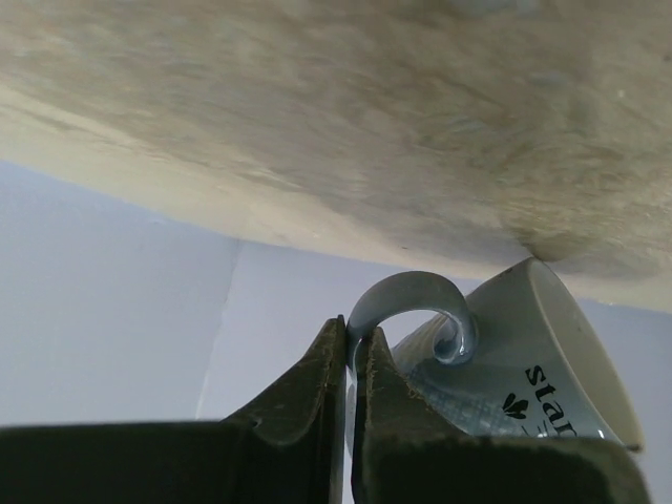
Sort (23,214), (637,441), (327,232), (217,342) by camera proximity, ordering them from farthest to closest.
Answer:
1. (217,342)
2. (23,214)
3. (327,232)
4. (637,441)

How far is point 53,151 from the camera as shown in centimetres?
15.7

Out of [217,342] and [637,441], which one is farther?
[217,342]

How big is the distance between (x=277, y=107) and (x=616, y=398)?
12.6 centimetres

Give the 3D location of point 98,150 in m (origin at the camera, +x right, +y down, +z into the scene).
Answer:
(-0.069, -0.029, 0.138)

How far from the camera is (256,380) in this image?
379mm

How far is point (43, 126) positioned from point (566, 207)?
129mm

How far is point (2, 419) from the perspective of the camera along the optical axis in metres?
0.264

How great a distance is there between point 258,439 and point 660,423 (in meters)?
0.317

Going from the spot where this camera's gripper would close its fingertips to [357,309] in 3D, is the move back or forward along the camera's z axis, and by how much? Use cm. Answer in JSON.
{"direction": "back", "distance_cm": 1.9}

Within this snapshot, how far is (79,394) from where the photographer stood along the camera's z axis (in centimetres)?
30.2

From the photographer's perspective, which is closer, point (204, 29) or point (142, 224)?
point (204, 29)

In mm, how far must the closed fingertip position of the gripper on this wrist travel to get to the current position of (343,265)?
214

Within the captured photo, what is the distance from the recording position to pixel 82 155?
0.504 feet

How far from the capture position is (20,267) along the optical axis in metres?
0.258

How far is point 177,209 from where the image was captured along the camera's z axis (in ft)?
0.793

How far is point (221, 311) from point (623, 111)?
1.266 ft

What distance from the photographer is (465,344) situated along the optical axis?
129 millimetres

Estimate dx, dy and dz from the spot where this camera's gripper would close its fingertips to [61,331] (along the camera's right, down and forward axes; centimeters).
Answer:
(-17.0, 2.2, 13.7)

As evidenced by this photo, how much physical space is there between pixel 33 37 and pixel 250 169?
2.16 inches

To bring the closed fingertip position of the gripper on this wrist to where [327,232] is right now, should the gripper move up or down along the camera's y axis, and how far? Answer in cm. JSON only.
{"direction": "up", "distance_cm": 3.4}

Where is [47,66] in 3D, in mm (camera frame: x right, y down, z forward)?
(-47, -31, 79)

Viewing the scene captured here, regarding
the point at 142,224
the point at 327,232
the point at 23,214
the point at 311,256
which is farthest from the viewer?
the point at 311,256

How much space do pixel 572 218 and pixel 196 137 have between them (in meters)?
0.085

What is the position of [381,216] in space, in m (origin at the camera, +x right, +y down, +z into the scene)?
(0.015, -0.011, 0.144)

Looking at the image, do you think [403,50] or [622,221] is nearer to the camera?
[403,50]

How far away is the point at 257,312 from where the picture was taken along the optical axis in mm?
391
